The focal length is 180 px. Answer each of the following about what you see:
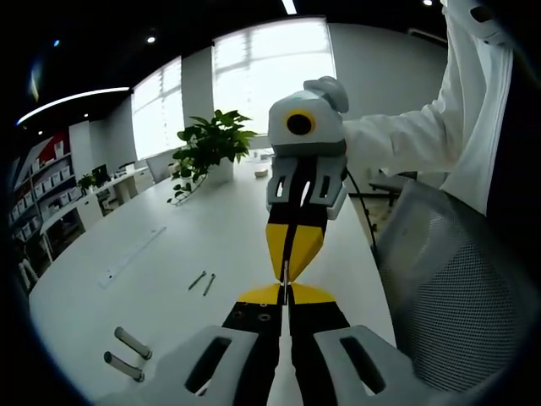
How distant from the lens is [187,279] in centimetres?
28.9

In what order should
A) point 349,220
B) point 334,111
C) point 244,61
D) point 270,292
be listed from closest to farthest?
point 270,292 < point 334,111 < point 349,220 < point 244,61

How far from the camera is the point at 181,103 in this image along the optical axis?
7.651ft

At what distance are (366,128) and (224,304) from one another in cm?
34.9

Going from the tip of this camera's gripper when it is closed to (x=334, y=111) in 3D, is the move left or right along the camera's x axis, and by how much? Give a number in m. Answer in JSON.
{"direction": "right", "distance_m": 0.046}

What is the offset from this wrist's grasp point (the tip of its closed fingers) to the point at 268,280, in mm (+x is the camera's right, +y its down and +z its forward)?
(-27, 68, 174)

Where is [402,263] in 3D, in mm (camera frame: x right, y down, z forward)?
(211, 99, 250)

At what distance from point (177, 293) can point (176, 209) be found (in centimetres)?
43.4

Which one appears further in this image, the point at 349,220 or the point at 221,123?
the point at 221,123

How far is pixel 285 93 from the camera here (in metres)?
2.04

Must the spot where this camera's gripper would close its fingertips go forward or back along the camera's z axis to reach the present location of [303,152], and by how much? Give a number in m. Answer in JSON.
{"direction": "forward", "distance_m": 0.064}

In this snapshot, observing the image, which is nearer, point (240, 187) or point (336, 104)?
point (336, 104)

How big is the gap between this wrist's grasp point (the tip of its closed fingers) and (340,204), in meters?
0.09

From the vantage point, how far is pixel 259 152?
1.56m

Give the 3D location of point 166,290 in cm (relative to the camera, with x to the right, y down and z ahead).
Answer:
(-21.7, 15.7, 25.8)

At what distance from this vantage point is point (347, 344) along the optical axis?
0.165 ft

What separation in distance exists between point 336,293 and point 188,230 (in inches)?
16.31

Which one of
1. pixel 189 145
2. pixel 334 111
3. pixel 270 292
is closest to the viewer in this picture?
pixel 270 292

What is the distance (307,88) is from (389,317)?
31.8cm

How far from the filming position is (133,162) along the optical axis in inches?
104.74

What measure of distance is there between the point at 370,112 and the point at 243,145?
6.304ft

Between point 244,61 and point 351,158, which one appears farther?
point 244,61

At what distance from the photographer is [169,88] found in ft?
7.29

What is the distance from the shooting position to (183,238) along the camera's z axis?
16.57 inches

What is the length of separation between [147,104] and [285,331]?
4.20 m

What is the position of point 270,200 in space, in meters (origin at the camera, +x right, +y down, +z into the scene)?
(-0.011, -0.007, 0.172)

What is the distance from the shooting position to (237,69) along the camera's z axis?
76.88 inches
